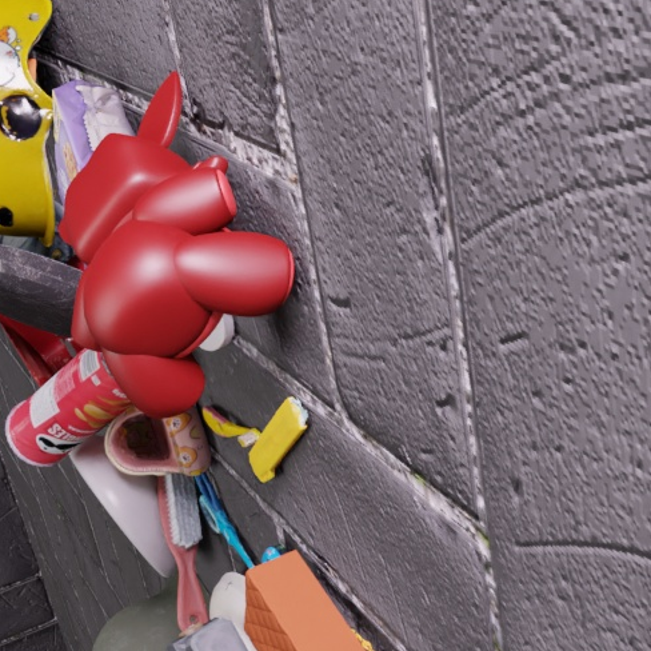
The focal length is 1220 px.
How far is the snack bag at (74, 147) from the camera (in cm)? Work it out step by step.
Opposite edges: (61, 84), (61, 215)
Physical size across the view ≈ 11.2 cm
Apparent size = 215 - 84 = 131 px
Depth = focal length · physical size / apparent size = 1220 · 11.2 / 131 = 104.3 cm
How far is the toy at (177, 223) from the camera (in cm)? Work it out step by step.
Opposite edges: (177, 73), (151, 416)
Physical size across the view ≈ 23.2 cm
Apparent size = √((177 - 151)² + (416 - 73)²) = 344 px
Depth = focal length · physical size / apparent size = 1220 · 23.2 / 344 = 82.3 cm
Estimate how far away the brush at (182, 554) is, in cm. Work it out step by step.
Opposite edges: (170, 475), (190, 633)
Physical size across the view ≈ 15.9 cm
Apparent size = √((190 - 170)² + (633 - 475)²) = 159 px
Depth = focal length · physical size / apparent size = 1220 · 15.9 / 159 = 122.0 cm
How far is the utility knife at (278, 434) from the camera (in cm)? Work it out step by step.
Opposite edges: (301, 403), (254, 474)
Physical size across the view ≈ 6.4 cm
Apparent size = √((301 - 254)² + (474 - 403)²) = 85 px
Depth = focal length · physical size / apparent size = 1220 · 6.4 / 85 = 91.9 cm
